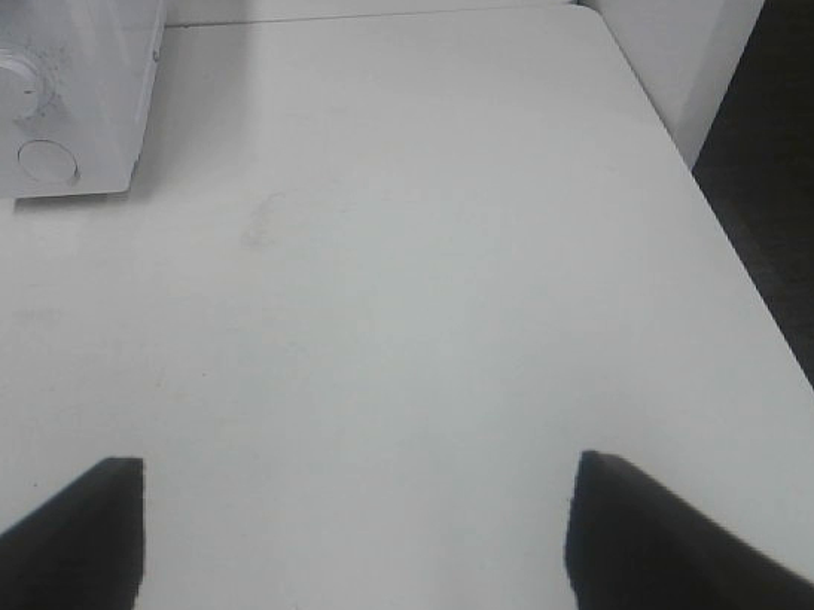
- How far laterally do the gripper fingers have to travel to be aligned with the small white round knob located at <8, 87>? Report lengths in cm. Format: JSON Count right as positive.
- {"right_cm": -19.1}
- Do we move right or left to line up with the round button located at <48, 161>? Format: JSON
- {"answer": "left"}
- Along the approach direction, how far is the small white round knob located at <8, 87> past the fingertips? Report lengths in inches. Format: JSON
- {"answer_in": 13.7}
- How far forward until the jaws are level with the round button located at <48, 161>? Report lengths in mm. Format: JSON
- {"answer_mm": 392}
